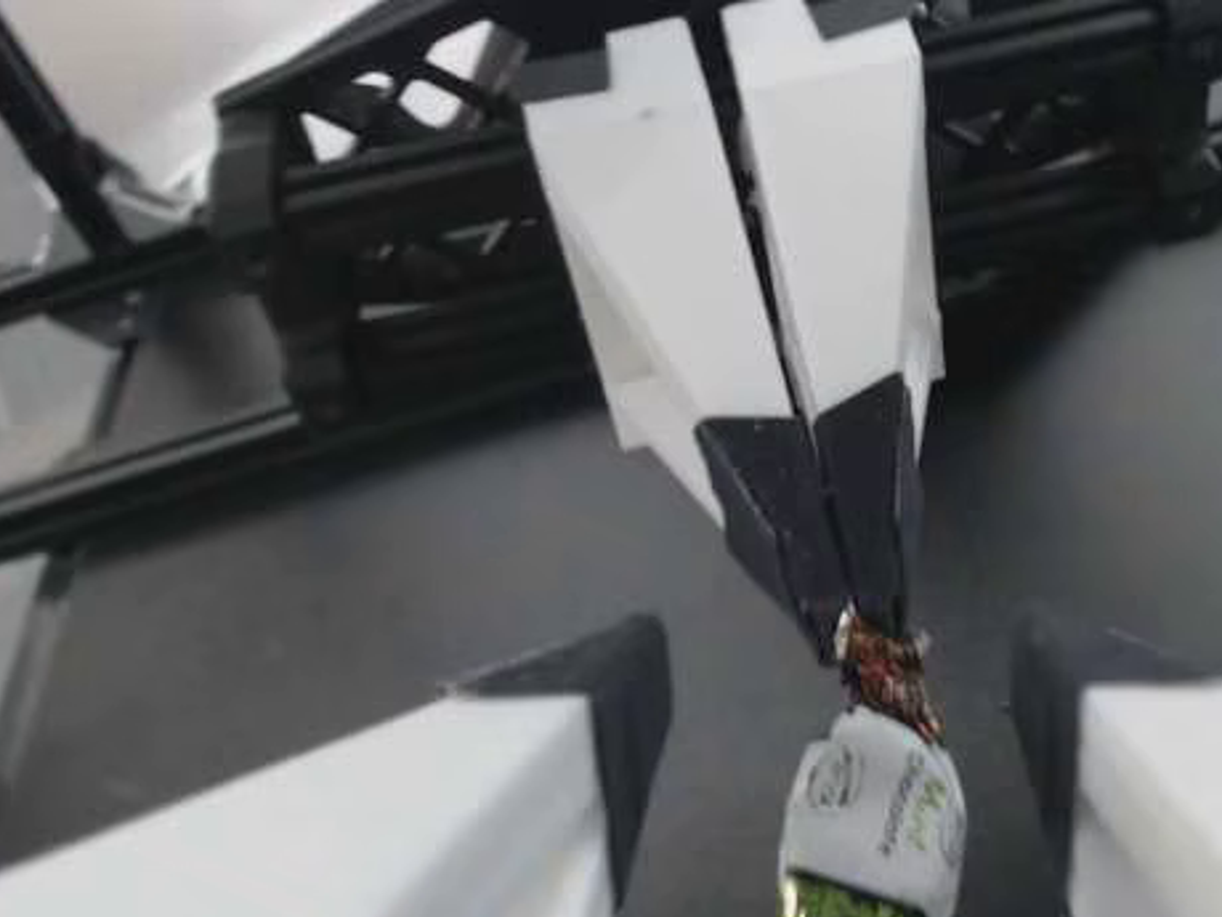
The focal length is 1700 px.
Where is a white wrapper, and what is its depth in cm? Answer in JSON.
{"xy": [875, 822], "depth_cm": 17.9}
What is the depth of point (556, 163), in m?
0.206
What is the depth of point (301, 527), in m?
0.611
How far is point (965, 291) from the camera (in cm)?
59.3
